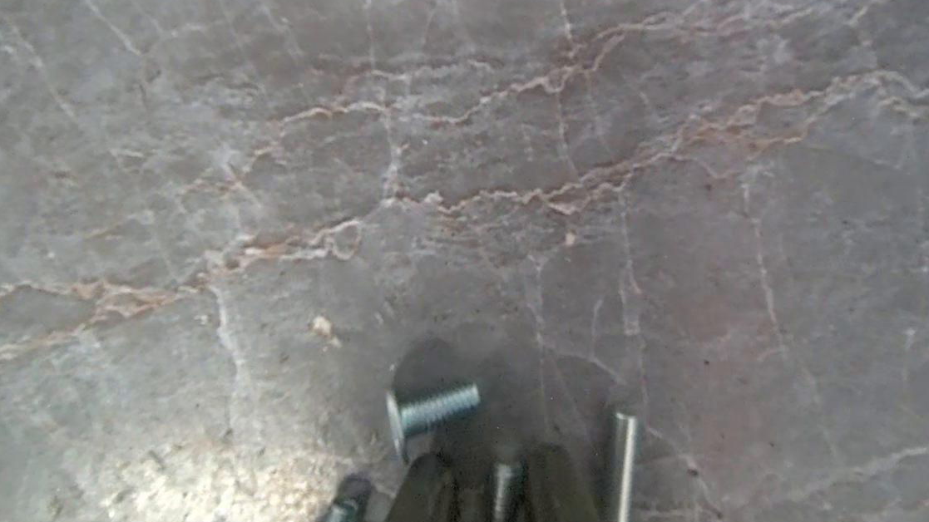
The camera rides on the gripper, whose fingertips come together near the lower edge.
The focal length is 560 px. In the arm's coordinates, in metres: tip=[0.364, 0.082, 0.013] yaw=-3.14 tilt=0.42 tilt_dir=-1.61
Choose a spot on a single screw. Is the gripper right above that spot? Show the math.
Single screw: pixel (496, 517)
Spot straight below the gripper: (494, 482)
Error right in the picture ≈ 0.000 m
Error up in the picture ≈ 0.006 m (measured in the arm's xy plane; from this camera angle, the point appears below the landing spot)
Picture right, in the arm's axes = (cos(yaw), sin(yaw)) = (cos(-3.14), sin(-3.14)) = (-1.000, -0.002)
Picture up, in the arm's axes = (-sin(yaw), cos(yaw)) = (0.002, -1.000)
Move = error right × picture right + error up × picture up = 0.000 × (-1.000, -0.002) + 0.006 × (0.002, -1.000) = (0.000, -0.006) m
Target = tip + move = (0.364, 0.082) + (0.000, -0.006) = (0.364, 0.076) m
Length of the move = √(0.000² + (-0.006)²) = 0.006 m
Lined up (within 0.02 m)? 0.006 < 0.02, so yes
